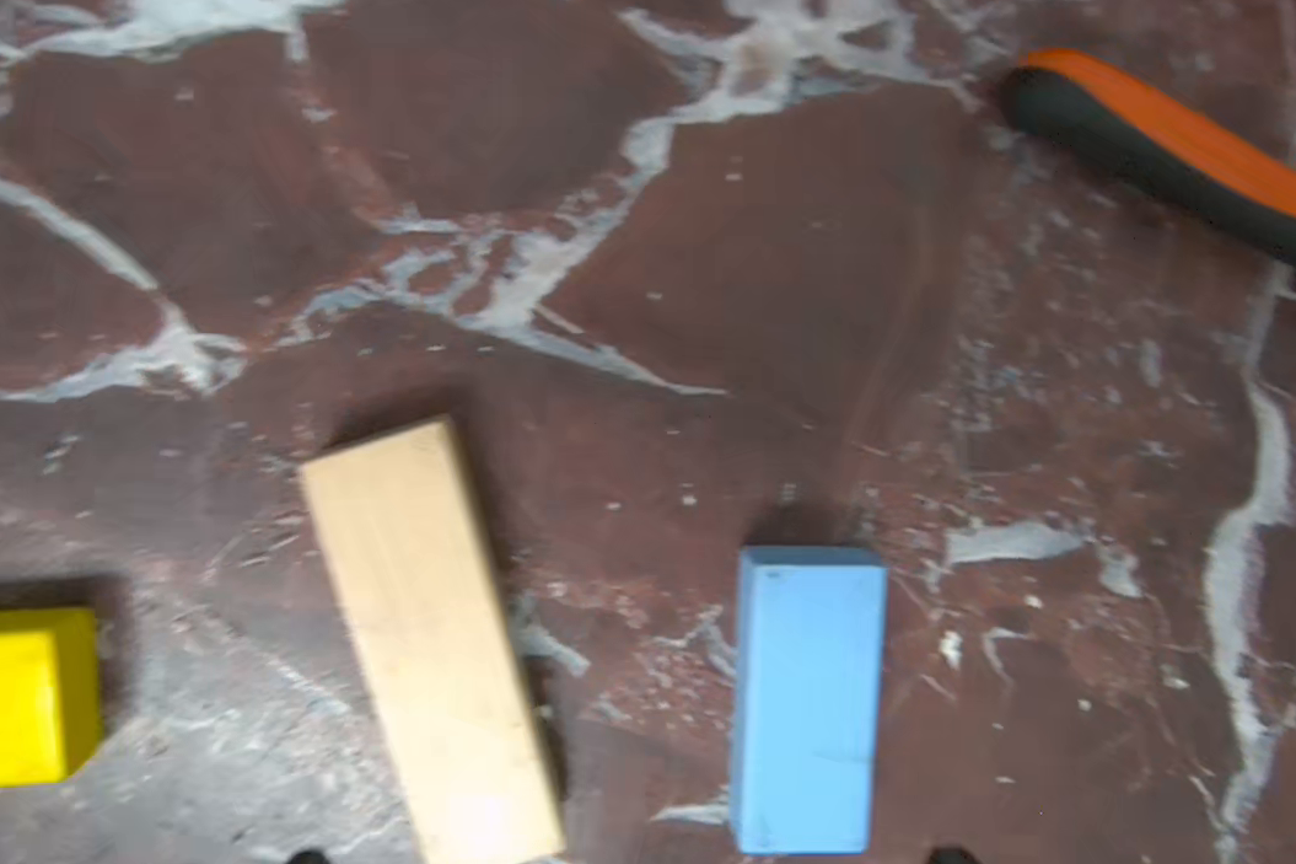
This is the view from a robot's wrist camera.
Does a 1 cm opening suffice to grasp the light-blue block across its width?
No
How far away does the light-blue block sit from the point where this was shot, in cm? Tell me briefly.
Depth: 17.8 cm.
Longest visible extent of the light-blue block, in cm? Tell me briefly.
I make the light-blue block about 6.4 cm.
